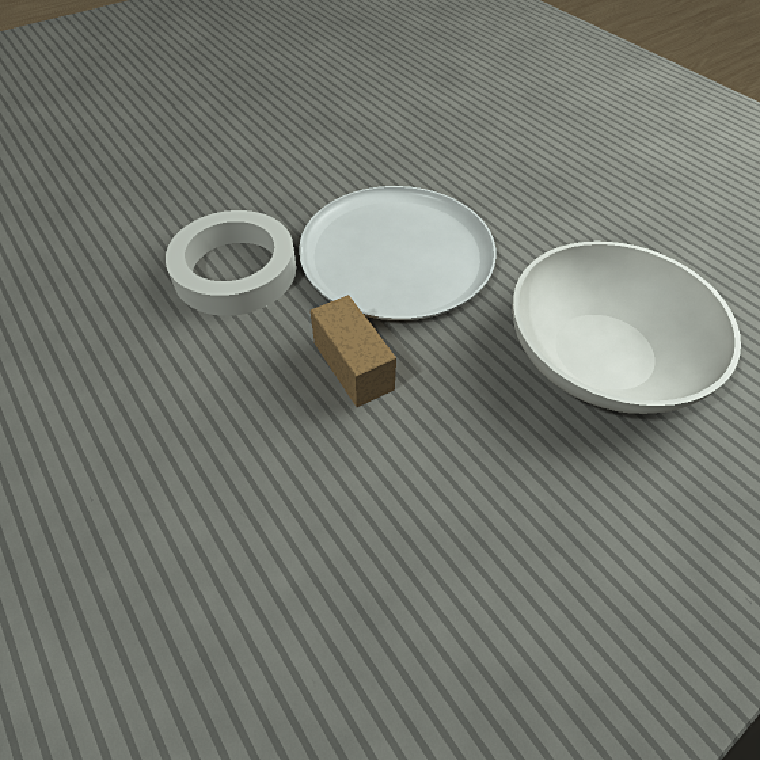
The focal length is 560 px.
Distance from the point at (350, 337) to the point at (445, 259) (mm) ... 152
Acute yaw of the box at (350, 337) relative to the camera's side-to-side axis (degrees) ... 60
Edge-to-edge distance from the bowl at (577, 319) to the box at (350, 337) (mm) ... 92
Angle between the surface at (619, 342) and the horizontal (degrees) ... 0
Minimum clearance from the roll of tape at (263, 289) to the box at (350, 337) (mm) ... 60
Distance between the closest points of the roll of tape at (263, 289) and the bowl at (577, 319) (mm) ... 187
